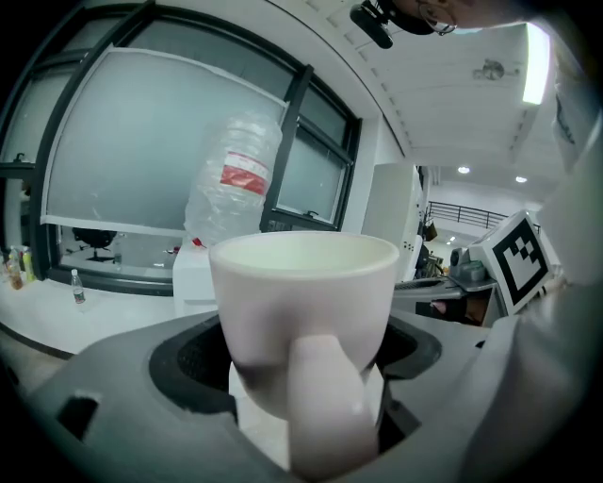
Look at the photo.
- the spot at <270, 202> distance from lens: 3.2 feet
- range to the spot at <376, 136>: 4.2 feet
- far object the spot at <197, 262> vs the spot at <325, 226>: The spot at <325, 226>
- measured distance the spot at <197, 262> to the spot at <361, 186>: 5.1 feet
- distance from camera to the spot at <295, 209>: 4.1 feet
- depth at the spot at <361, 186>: 4.6 feet
